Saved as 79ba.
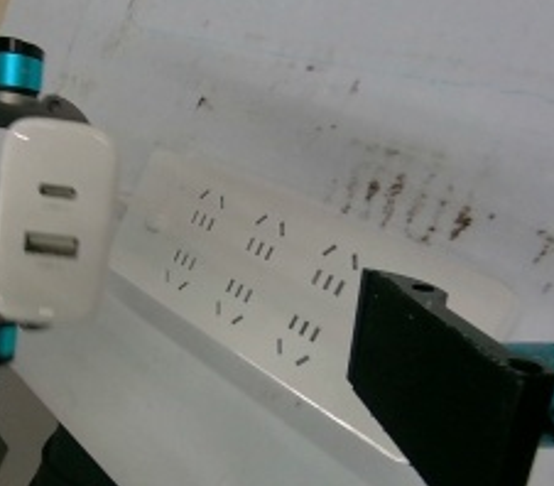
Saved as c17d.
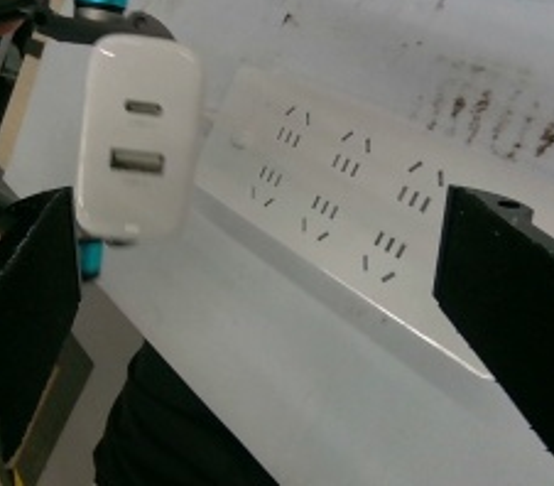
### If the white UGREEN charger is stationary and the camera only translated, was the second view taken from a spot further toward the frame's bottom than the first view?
Yes

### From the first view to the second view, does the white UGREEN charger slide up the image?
Yes

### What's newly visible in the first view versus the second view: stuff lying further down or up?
Up

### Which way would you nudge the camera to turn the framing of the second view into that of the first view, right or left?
Right

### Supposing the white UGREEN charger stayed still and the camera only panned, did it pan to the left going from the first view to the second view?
Yes

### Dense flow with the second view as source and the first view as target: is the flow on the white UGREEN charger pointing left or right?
Left

